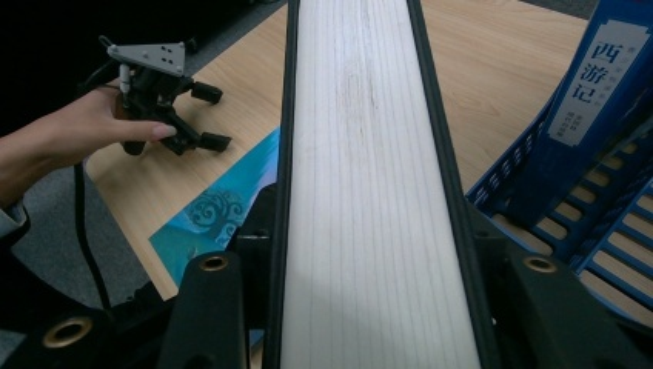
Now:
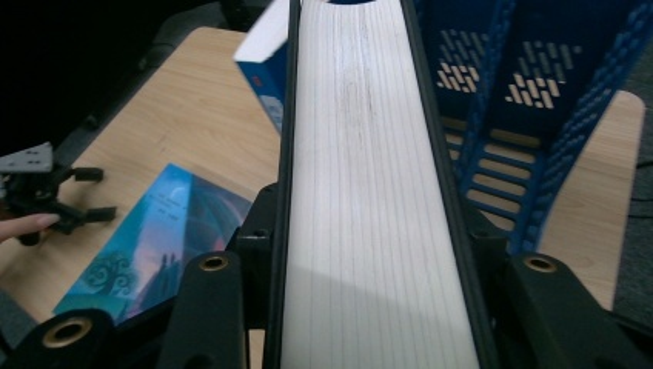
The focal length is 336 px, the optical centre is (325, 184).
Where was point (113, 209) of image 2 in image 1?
[227, 140]
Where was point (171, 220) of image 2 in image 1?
hidden
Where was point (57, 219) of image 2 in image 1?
[173, 132]
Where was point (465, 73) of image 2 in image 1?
out of view
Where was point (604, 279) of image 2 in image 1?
out of view
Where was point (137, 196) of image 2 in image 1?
[258, 132]
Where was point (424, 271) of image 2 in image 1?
moved
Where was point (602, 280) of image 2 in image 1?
out of view
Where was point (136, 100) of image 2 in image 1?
[268, 22]
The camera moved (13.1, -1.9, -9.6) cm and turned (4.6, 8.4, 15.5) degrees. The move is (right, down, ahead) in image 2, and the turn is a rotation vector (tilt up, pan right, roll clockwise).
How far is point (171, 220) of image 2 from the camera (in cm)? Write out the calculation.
In image 1: hidden, so can't triangulate
Estimated depth ≈ 44.7 cm
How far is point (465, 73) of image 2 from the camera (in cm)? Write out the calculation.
In image 1: out of view, so can't triangulate
Estimated depth ≈ 39.0 cm
